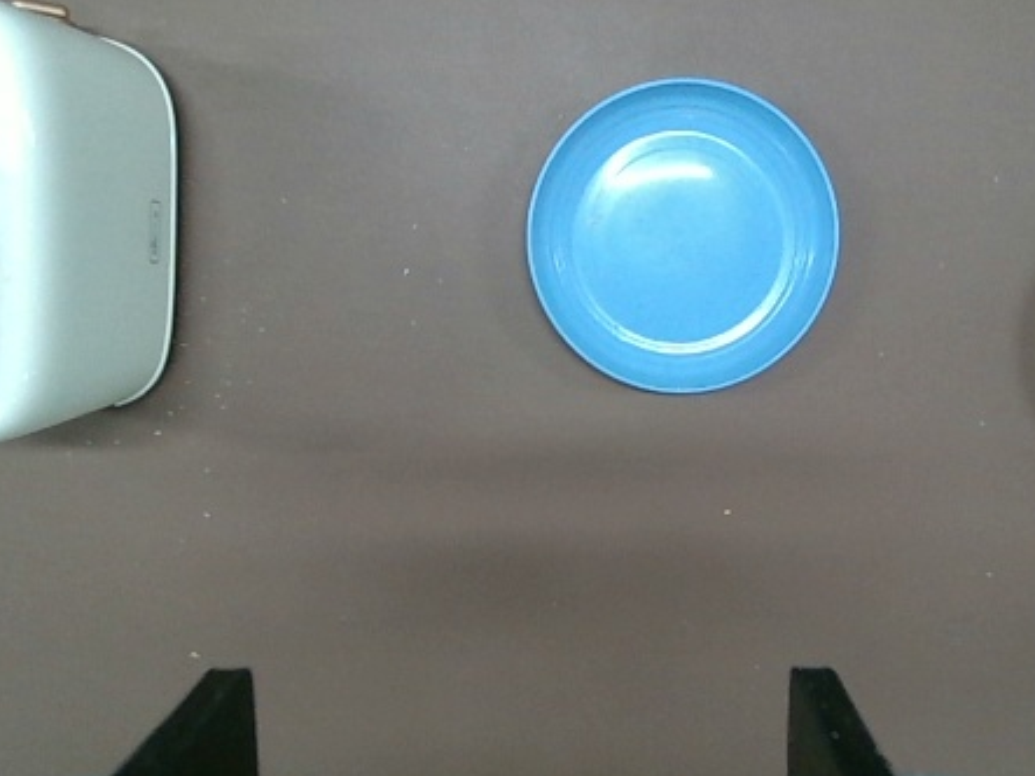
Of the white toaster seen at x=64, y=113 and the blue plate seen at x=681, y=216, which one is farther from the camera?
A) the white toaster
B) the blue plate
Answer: B
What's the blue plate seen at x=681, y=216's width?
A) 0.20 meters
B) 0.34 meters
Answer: A
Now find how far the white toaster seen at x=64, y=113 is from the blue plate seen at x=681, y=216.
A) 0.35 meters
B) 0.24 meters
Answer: A
